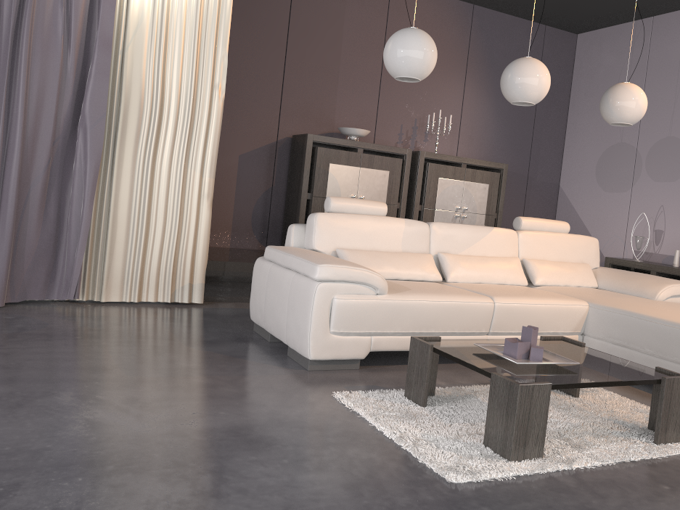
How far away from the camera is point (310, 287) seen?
3.13 m

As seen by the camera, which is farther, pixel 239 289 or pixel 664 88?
pixel 664 88

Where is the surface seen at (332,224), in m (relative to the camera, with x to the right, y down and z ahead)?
(-0.04, -0.18, 3.81)

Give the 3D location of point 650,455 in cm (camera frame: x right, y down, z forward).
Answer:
(117, 75, 243)

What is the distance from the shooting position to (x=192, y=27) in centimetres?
426

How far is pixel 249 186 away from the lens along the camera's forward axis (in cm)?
577

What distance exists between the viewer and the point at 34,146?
3815 mm

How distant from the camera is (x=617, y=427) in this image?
2753 millimetres

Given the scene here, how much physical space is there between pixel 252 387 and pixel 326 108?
375cm

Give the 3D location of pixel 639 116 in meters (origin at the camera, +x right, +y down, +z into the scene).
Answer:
(2.03, -0.94, 4.28)

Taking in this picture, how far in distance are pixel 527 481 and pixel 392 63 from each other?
230 cm

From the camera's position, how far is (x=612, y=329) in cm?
370

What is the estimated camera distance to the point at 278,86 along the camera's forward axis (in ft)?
18.9

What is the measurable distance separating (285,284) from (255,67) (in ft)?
9.62

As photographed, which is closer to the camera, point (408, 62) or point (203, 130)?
point (408, 62)

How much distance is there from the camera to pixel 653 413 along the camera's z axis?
2738mm

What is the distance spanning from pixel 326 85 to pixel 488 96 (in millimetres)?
1903

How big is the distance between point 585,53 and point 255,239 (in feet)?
14.1

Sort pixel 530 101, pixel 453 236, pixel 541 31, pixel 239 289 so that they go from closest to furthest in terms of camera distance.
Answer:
pixel 530 101, pixel 453 236, pixel 239 289, pixel 541 31

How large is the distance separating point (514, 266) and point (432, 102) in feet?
9.05

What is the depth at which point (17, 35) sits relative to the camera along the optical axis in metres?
3.72

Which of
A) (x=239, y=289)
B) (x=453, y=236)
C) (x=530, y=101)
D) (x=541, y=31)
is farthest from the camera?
(x=541, y=31)

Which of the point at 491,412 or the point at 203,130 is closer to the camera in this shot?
the point at 491,412
